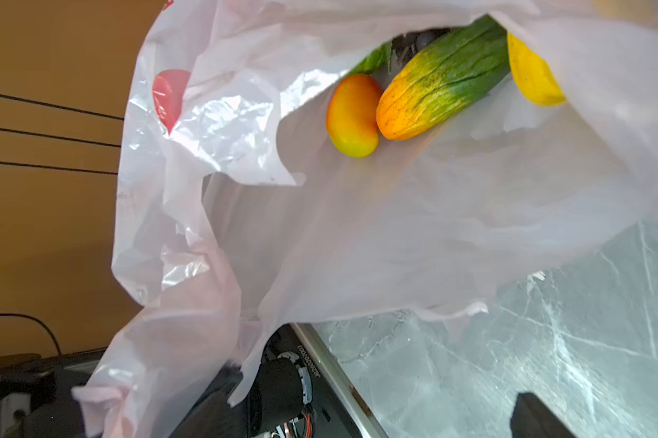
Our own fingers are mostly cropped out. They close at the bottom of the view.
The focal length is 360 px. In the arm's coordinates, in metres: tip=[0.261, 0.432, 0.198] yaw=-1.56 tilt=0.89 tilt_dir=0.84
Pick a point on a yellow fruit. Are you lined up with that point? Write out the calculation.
Yellow fruit: pixel (351, 127)
Spot straight below the gripper: (572, 317)
Offset right in the image: about -0.141 m
Offset up in the image: about 0.131 m
Image right, in the arm's axes = (cos(yaw), sin(yaw)) = (cos(-1.56), sin(-1.56)) = (0.011, -1.000)
Image up, in the arm's axes = (-sin(yaw), cos(yaw)) = (1.000, 0.011)
Move = offset right * image right + offset up * image up = -0.141 * (0.011, -1.000) + 0.131 * (1.000, 0.011) = (0.129, 0.142) m
Target = tip + move = (0.261, 0.432) + (0.129, 0.142) = (0.390, 0.574) m
Length of the move = sqrt(0.129^2 + 0.142^2) = 0.192 m
Lined up (within 0.02 m)? 0.192 >= 0.02, so no
